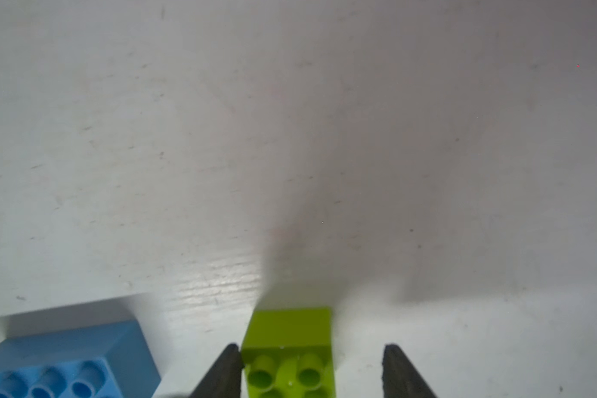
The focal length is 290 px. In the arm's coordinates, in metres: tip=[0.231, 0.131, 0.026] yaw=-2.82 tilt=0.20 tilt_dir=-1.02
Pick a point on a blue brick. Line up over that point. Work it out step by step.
Blue brick: pixel (63, 383)
Going straight down, the gripper lands at: (307, 362)
Offset right in the image ≈ -0.088 m
Offset up in the image ≈ -0.014 m
Image right, in the arm's axes = (cos(yaw), sin(yaw)) = (cos(-2.82), sin(-2.82)) = (-0.949, -0.316)
Image up, in the arm's axes = (-sin(yaw), cos(yaw)) = (0.316, -0.949)
Move = offset right * image right + offset up * image up = -0.088 * (-0.949, -0.316) + (-0.014) * (0.316, -0.949) = (0.079, 0.041) m
New position = tip + move = (0.231, 0.131) + (0.079, 0.041) = (0.310, 0.172) m
Length of the move = sqrt(0.079^2 + 0.041^2) = 0.089 m
Lined up to begin with (within 0.02 m)? 0.089 >= 0.02, so no
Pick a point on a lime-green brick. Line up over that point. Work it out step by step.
Lime-green brick: pixel (287, 342)
Going straight down, the gripper lands at: (307, 362)
Offset right in the image ≈ -0.007 m
Offset up in the image ≈ 0.009 m
Image right, in the arm's axes = (cos(yaw), sin(yaw)) = (cos(-2.82), sin(-2.82)) = (-0.949, -0.316)
Image up, in the arm's axes = (-sin(yaw), cos(yaw)) = (0.316, -0.949)
Move = offset right * image right + offset up * image up = -0.007 * (-0.949, -0.316) + 0.009 * (0.316, -0.949) = (0.009, -0.006) m
New position = tip + move = (0.231, 0.131) + (0.009, -0.006) = (0.240, 0.125) m
Length of the move = sqrt(0.009^2 + (-0.006)^2) = 0.011 m
Lined up to begin with (within 0.02 m)? 0.011 < 0.02, so yes
